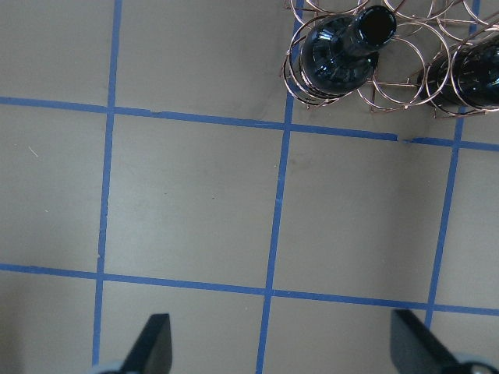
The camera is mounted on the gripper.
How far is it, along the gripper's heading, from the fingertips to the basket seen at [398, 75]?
34.8 cm

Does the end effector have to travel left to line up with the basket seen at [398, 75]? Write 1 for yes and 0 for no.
0

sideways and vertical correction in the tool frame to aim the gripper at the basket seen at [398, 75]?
right: 18.7 cm; up: 18.0 cm

